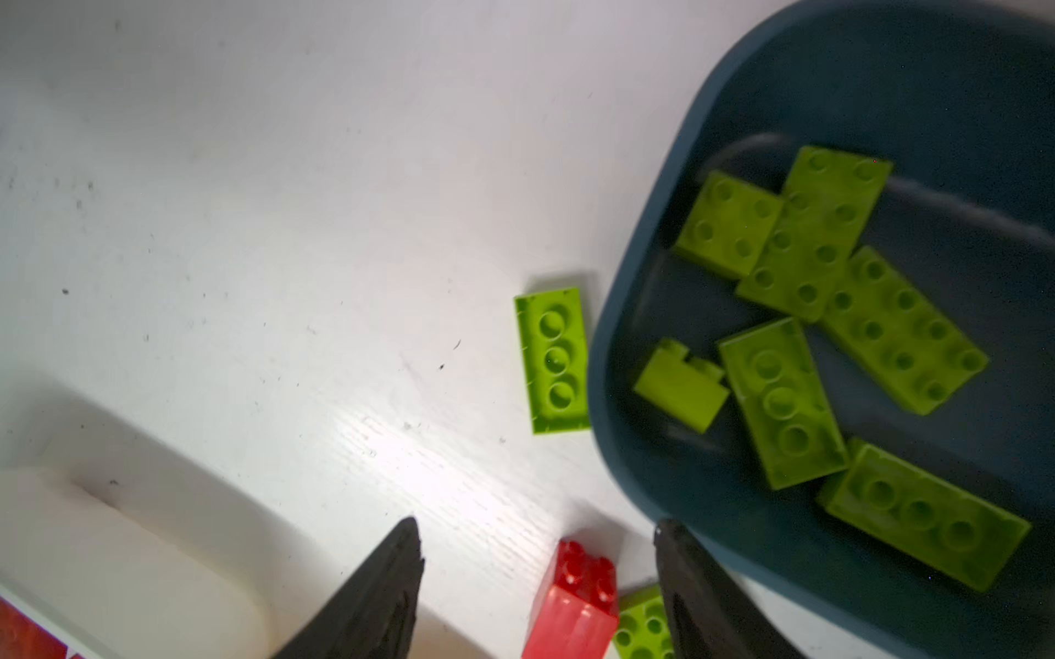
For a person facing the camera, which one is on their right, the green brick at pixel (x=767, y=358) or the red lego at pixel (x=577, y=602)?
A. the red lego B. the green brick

A

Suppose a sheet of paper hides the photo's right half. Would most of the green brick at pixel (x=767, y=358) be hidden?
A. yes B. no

A

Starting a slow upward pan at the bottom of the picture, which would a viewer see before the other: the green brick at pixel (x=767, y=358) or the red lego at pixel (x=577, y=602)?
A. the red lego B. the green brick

A

